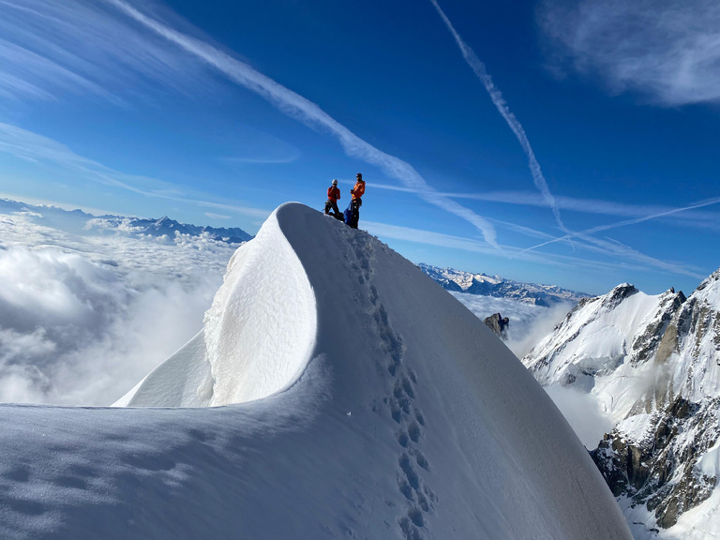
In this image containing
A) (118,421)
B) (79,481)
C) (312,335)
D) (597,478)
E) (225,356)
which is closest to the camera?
(79,481)

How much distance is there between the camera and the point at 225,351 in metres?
11.7

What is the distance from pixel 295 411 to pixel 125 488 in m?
3.17

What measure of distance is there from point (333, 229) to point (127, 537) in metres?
13.3

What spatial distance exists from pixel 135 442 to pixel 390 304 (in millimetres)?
9354

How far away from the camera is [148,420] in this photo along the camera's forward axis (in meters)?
4.62

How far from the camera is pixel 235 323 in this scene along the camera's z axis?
1202 cm

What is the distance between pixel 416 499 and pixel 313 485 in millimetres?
2165

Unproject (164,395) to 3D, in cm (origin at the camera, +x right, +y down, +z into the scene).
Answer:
(-801, 513, 1586)

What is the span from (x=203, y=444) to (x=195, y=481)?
62 centimetres

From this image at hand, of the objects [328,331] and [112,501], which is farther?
[328,331]

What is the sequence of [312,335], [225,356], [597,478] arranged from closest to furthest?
1. [312,335]
2. [225,356]
3. [597,478]

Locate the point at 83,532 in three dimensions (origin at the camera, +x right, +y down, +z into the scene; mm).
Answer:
(-1991, 1889, 2789)

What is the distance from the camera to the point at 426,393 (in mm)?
9641

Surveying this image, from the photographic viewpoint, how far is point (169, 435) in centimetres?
439

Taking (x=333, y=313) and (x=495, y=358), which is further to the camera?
(x=495, y=358)

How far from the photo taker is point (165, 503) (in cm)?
349

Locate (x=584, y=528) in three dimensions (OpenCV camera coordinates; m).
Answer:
(7.26, 8.36, 12.52)

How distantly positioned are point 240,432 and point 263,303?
7.04 m

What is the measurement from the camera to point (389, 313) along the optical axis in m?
12.1

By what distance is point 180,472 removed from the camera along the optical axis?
3.93 m

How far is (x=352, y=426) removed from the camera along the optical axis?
6977 mm

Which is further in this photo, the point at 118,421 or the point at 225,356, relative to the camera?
the point at 225,356
